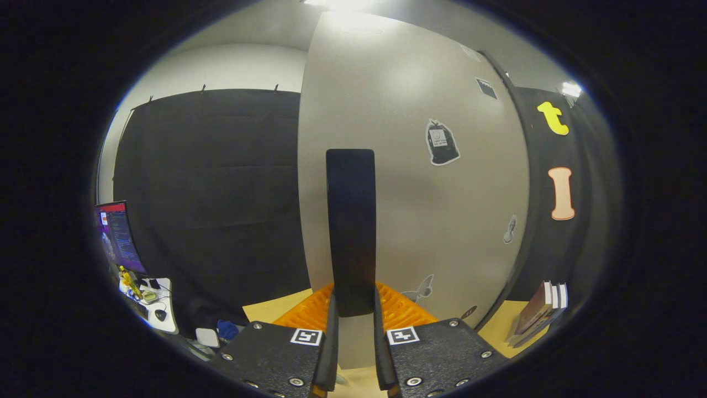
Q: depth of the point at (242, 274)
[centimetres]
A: 77.0 cm
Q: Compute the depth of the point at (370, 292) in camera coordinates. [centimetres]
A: 12.0 cm
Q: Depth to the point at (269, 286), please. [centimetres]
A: 87.8 cm
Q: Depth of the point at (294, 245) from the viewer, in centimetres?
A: 101.4 cm
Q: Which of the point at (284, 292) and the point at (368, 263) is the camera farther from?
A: the point at (284, 292)
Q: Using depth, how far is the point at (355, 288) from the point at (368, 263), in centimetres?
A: 2.5 cm
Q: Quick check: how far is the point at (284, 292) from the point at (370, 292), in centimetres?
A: 109.1 cm
